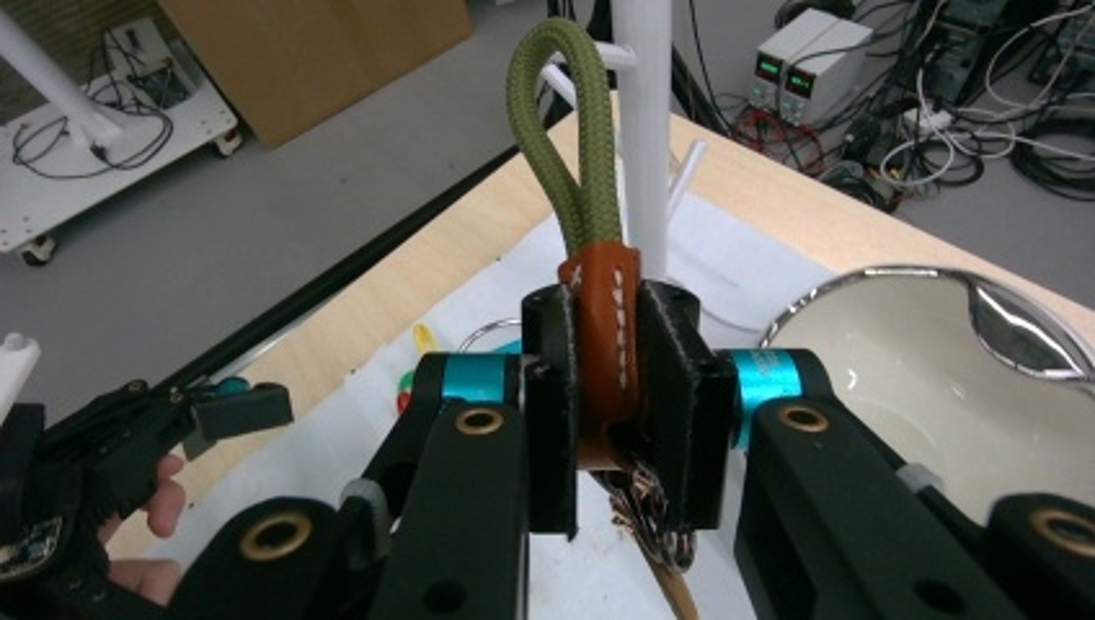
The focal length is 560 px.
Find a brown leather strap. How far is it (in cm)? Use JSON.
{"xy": [597, 272], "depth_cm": 9.7}
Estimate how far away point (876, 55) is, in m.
1.369
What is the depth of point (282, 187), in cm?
154.7
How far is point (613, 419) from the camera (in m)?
0.091
